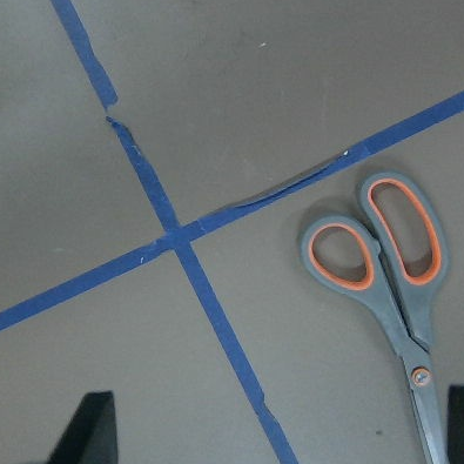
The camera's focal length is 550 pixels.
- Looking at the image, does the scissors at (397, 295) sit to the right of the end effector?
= Yep.
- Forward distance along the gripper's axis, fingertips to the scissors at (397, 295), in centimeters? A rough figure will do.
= 15
